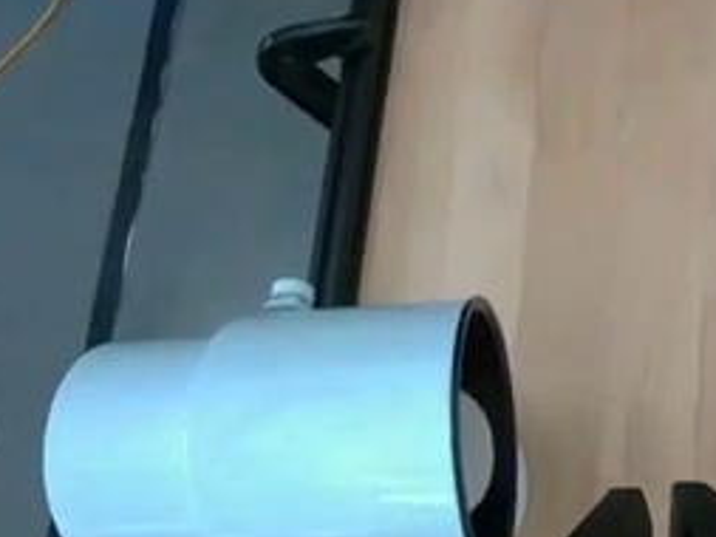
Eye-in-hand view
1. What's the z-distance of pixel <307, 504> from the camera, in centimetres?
roughly 30.8 cm
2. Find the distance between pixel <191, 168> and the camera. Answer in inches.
roughly 77.4 in
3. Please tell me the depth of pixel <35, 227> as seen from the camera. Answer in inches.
roughly 85.7 in
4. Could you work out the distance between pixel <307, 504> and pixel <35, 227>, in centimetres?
roughly 198.2 cm
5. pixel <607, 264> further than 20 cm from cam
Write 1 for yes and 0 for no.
1
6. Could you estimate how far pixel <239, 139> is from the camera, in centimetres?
roughly 192.2 cm
